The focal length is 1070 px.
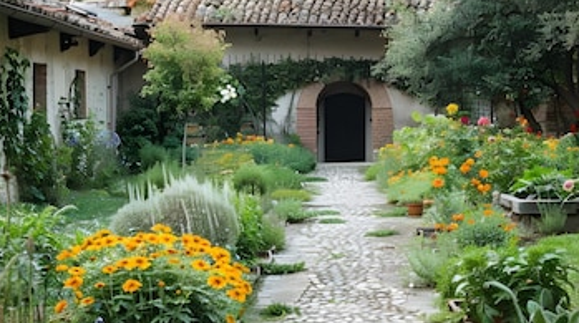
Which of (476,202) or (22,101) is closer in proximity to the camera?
(476,202)

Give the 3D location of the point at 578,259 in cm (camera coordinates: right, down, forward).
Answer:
(246, 84, 908)

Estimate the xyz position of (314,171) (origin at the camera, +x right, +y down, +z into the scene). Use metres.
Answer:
(0.52, 0.21, 22.42)

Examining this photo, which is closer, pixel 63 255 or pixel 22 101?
pixel 63 255

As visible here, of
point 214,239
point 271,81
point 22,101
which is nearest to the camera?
point 214,239

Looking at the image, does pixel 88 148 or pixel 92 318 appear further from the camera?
pixel 88 148

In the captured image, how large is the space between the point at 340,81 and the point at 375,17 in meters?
1.85

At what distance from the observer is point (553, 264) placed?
21.0 feet

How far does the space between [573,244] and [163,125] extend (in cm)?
1412

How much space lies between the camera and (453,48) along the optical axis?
20.1 meters

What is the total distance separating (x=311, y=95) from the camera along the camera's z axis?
25.1 meters

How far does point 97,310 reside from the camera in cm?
517

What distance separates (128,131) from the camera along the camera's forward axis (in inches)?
872

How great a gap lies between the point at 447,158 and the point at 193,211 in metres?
5.06

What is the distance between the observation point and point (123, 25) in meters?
23.9

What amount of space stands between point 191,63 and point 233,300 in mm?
13691

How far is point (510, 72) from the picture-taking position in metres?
19.5

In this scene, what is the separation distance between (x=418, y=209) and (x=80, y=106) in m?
8.20

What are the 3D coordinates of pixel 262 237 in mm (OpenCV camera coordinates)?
(-266, 766, 10688)

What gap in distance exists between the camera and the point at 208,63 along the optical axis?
19.3 metres

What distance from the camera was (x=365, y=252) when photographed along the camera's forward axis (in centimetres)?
1069

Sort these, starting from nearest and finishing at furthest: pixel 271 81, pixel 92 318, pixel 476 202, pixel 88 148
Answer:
1. pixel 92 318
2. pixel 476 202
3. pixel 88 148
4. pixel 271 81

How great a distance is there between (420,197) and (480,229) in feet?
15.5
